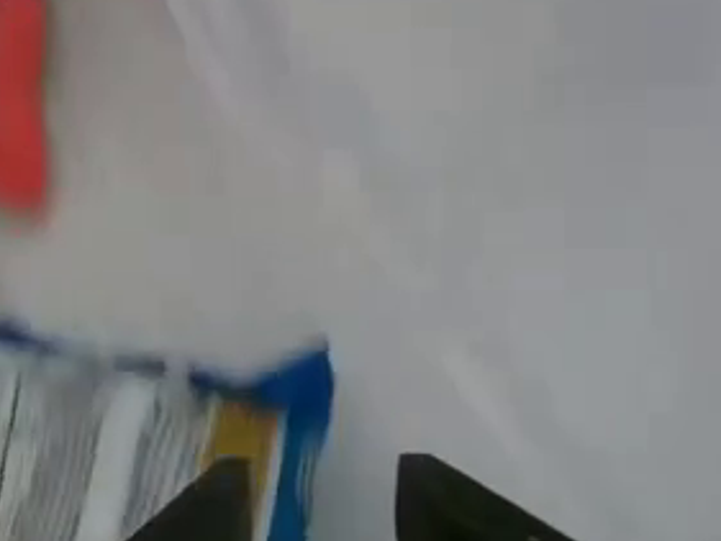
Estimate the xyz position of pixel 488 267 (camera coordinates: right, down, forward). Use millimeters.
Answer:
(29, 0, 203)

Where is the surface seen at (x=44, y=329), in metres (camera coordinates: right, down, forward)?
(-0.080, 0.015, 0.200)

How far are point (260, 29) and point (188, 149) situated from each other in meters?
0.038

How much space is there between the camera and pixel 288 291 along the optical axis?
7.96 inches

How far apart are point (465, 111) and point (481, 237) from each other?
33 mm

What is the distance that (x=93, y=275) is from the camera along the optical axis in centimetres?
20.4

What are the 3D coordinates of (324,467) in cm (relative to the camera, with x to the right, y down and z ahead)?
(-0.9, 4.6, 19.0)

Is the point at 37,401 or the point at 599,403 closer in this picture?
the point at 37,401

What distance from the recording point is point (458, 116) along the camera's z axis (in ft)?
0.705

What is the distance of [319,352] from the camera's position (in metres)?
0.198

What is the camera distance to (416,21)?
0.223 m

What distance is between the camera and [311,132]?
21.4 cm

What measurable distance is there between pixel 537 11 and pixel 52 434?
6.20 inches

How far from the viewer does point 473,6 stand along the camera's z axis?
22.4 centimetres

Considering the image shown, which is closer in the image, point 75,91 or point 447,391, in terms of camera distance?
point 447,391

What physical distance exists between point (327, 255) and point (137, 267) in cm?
4.8

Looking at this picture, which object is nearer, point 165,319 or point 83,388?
point 83,388

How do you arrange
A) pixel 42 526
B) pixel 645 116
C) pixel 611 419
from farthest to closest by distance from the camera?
pixel 645 116, pixel 611 419, pixel 42 526

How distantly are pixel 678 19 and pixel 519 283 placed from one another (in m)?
0.078

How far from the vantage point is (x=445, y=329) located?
19.9 cm

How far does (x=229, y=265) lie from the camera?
204mm

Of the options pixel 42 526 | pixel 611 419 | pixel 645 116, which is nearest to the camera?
pixel 42 526

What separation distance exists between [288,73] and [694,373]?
4.78 inches
